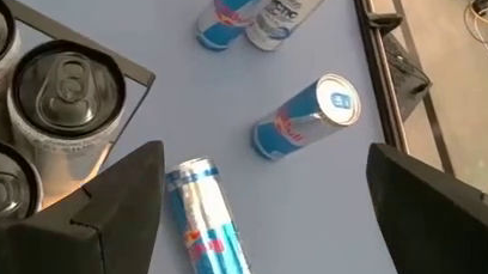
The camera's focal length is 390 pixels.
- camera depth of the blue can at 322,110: 35.2 centimetres
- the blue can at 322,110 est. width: 5.0 centimetres
